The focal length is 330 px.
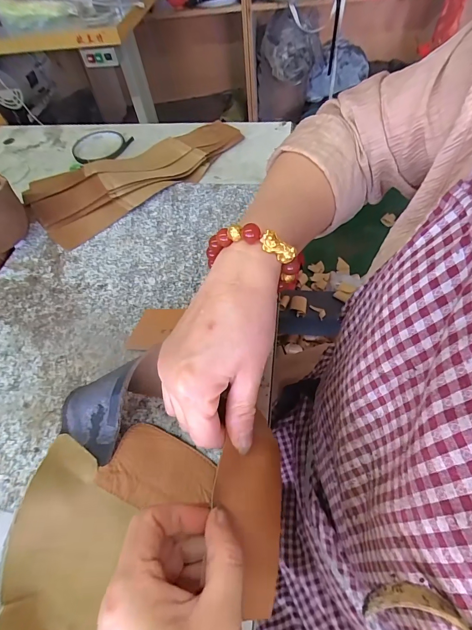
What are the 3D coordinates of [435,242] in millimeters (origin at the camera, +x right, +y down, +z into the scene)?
(106, -38, 174)

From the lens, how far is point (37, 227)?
419 mm

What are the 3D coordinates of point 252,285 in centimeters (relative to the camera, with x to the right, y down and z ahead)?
(1.0, -1.7, 19.5)

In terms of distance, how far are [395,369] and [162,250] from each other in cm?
28.3

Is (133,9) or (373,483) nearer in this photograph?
(373,483)

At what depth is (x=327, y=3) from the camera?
141.8 cm

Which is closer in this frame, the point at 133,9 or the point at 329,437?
the point at 329,437

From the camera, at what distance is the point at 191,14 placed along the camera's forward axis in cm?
149.0

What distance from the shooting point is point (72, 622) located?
0.651ft

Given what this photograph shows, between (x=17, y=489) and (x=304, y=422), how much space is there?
276mm

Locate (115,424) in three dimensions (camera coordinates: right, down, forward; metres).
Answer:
(-0.087, 0.079, 0.238)

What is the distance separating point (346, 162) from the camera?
26.2 centimetres

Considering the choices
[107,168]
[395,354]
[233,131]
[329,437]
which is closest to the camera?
[395,354]

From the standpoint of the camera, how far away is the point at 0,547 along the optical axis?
20.1 cm

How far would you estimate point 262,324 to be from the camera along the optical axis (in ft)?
0.636

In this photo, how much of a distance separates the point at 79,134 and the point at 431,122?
57.8 centimetres

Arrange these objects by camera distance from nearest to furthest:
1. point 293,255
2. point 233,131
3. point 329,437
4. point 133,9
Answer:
point 293,255, point 329,437, point 233,131, point 133,9

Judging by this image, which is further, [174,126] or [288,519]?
[174,126]

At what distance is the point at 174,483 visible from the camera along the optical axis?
23.8cm

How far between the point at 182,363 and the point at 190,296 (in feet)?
0.527

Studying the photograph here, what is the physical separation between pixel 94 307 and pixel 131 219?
0.435 feet

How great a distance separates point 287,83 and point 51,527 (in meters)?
1.986

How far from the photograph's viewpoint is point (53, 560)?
0.208 m
